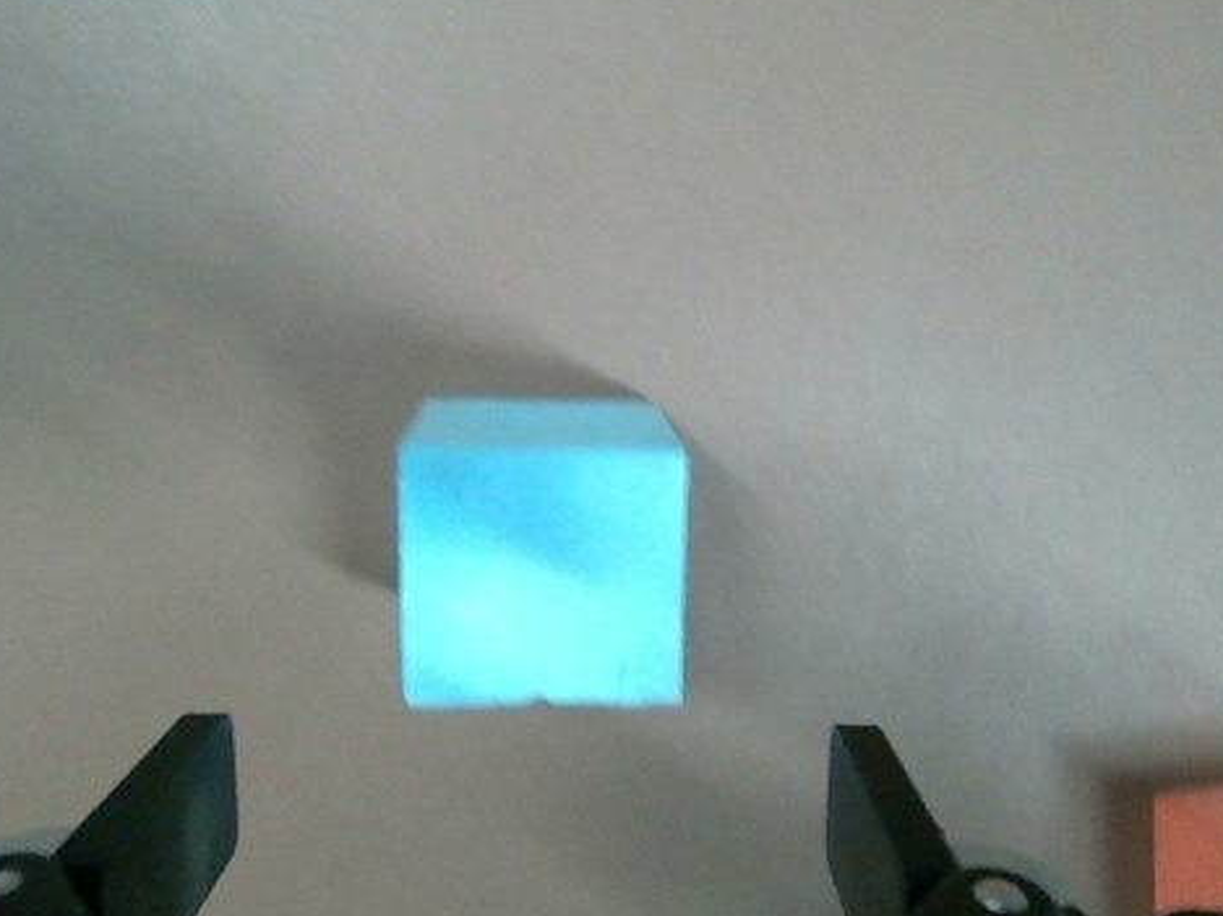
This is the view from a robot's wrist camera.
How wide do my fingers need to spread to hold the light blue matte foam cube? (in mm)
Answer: 61 mm
